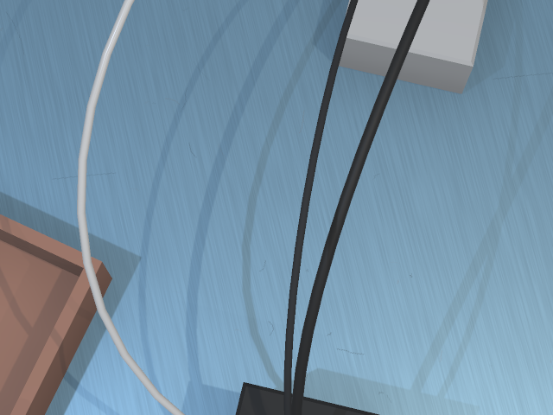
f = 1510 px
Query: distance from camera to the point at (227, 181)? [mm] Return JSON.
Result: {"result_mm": 908}
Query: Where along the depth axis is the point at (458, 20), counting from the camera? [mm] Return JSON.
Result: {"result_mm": 869}
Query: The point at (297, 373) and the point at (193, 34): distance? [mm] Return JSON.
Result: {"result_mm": 303}
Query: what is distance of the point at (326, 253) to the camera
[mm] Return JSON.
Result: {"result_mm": 668}
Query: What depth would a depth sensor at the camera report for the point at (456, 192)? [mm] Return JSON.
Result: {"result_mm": 907}
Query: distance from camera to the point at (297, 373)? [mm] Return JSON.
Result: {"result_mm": 694}
